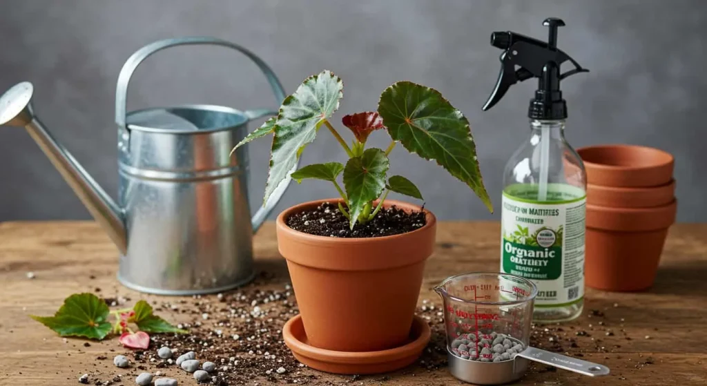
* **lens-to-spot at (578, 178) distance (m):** 1.2
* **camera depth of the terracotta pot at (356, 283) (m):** 1.1
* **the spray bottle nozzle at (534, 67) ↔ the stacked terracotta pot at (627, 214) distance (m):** 0.2
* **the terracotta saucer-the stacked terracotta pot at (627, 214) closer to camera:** terracotta saucer
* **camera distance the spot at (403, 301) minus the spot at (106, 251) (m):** -0.3
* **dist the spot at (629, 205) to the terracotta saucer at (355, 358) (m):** 0.4
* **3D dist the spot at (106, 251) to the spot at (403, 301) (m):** 0.5
